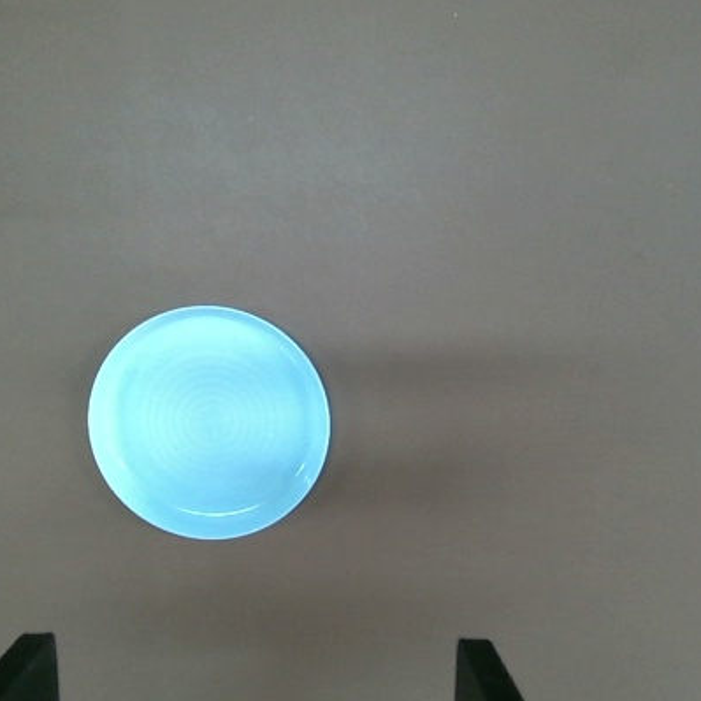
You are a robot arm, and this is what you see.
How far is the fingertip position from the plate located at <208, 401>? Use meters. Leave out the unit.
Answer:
0.378
